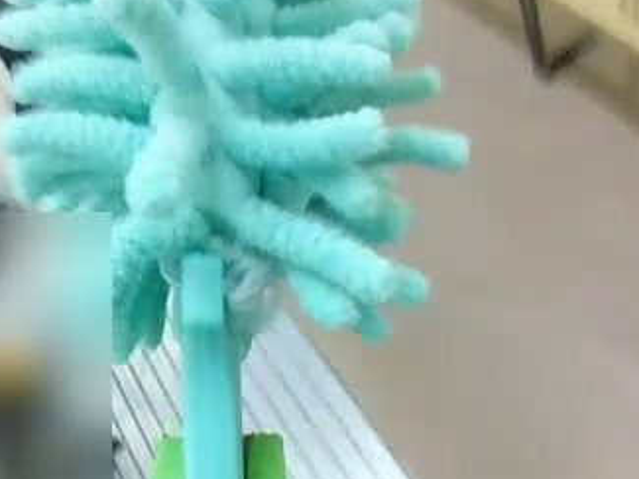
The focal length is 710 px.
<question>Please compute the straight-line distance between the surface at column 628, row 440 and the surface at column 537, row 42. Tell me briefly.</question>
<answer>About 17.3 in.</answer>
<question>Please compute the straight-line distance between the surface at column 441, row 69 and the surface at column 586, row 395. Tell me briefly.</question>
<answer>About 17.8 in.</answer>
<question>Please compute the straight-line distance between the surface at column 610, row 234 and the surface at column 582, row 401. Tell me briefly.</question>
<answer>About 7.1 in.</answer>
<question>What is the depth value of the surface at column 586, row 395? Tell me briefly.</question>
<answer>Roughly 25.2 in.</answer>
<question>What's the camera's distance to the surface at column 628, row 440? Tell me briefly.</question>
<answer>23.8 in, roughly.</answer>
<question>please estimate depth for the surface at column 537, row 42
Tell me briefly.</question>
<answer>30.3 in or so.</answer>
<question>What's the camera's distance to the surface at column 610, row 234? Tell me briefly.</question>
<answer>About 27.9 in from the camera.</answer>
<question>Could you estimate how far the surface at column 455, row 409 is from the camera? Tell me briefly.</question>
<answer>Roughly 26.8 in from the viewpoint.</answer>
